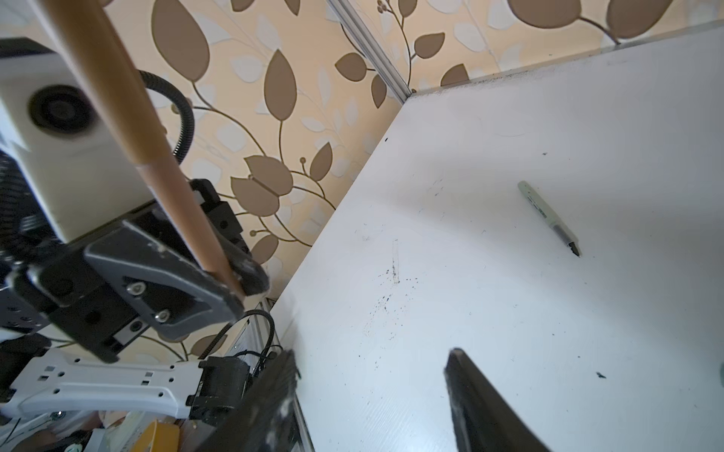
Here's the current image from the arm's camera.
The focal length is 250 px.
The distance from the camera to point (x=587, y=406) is 217 mm.
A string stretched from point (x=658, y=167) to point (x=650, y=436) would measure 236 mm.
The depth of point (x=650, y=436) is 189 mm.
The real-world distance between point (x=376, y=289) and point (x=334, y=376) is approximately 152 mm.
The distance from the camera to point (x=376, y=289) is 457 mm.
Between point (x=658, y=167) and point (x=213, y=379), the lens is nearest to point (x=658, y=167).
